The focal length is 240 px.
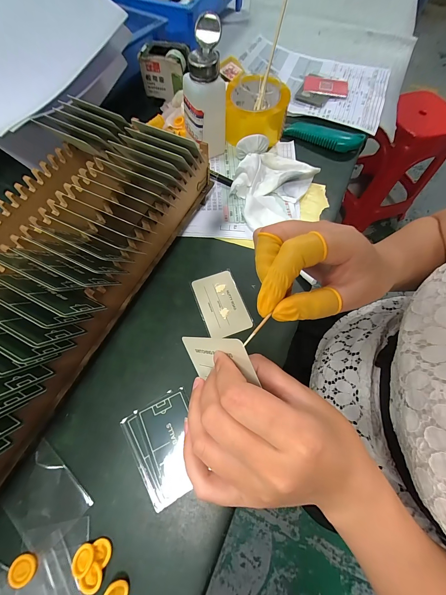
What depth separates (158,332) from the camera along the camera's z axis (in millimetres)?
296

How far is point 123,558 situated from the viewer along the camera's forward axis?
21.2 centimetres

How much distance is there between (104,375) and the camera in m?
0.273

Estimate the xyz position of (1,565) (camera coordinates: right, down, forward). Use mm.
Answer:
(-193, 233, 205)

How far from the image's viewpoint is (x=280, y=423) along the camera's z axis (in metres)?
0.129

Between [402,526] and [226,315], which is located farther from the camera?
[226,315]

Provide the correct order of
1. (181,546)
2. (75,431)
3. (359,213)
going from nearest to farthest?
(181,546)
(75,431)
(359,213)

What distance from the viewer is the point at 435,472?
183mm

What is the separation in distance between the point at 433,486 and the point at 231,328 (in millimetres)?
211

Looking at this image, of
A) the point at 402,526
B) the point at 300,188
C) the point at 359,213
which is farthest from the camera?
the point at 359,213

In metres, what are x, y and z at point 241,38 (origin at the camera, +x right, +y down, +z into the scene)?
(0.041, -0.616, 0.587)

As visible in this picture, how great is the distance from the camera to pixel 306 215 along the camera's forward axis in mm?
381

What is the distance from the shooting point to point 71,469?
23.7 cm

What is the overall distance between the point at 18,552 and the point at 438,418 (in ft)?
1.210

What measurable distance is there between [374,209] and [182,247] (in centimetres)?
120.0

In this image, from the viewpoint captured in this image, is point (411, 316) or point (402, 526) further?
point (411, 316)

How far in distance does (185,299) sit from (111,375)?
12.3cm

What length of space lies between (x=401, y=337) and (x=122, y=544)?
32.6 centimetres

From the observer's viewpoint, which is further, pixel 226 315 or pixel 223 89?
pixel 223 89

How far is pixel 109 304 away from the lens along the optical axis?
27.2 cm

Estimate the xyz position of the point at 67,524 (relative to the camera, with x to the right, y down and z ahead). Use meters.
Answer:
(-0.145, 0.209, 0.220)

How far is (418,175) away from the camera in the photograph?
141.1 cm

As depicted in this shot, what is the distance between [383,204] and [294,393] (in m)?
1.325
